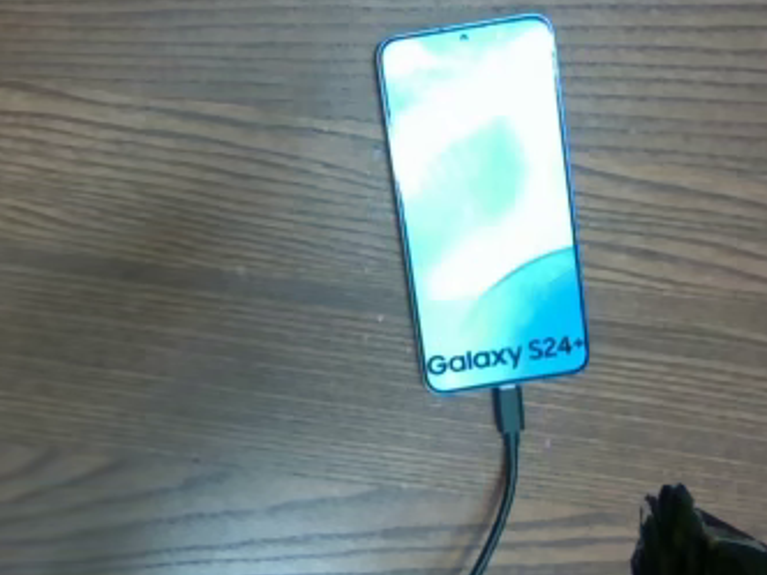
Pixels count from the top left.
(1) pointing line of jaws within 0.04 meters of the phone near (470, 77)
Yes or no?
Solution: No.
